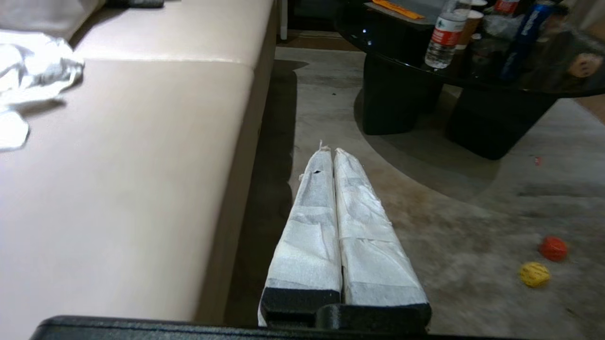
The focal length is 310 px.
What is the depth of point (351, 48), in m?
1.996
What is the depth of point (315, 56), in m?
1.884
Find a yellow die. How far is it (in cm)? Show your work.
Pixel: (535, 274)
Opposite edges: (524, 283), (543, 265)
Apparent size = sqrt((543 - 524)**2 + (283 - 265)**2) = 26 px
Actual size ~ 7.0 cm
Depth = focal length * actual size / apparent size = 310 * 7.0 / 26 = 83.5 cm
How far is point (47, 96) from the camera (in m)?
0.555
